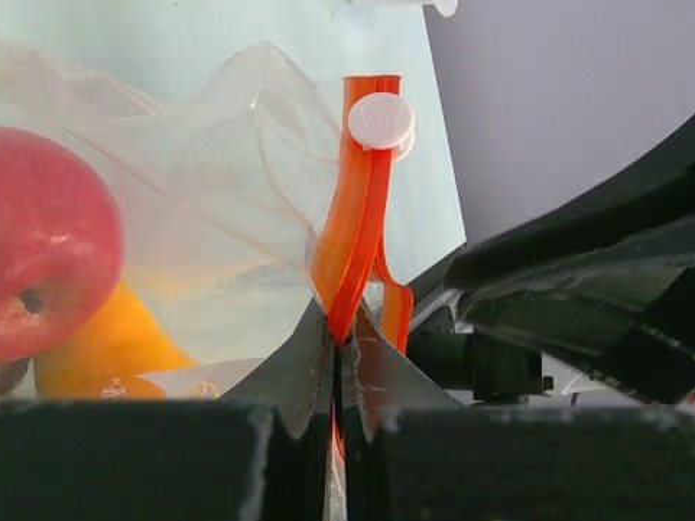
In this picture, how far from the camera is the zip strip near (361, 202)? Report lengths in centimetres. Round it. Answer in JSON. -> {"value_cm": 12}
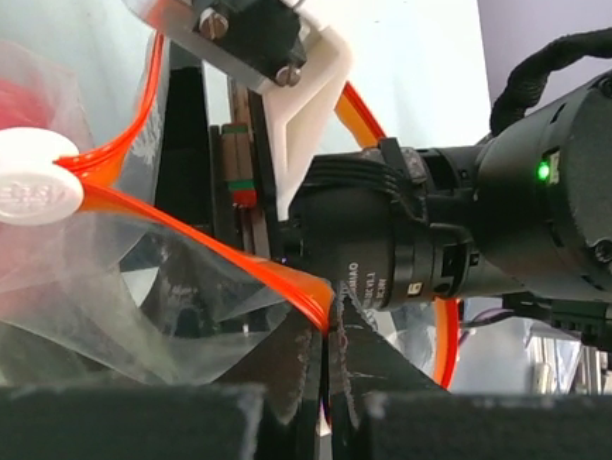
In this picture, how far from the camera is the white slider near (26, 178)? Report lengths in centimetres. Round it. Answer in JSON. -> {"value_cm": 13}
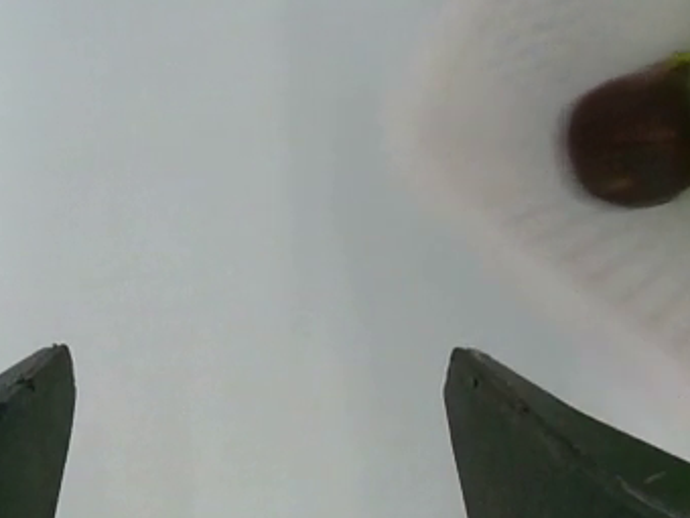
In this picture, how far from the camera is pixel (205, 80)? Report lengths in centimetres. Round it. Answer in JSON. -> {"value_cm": 45}
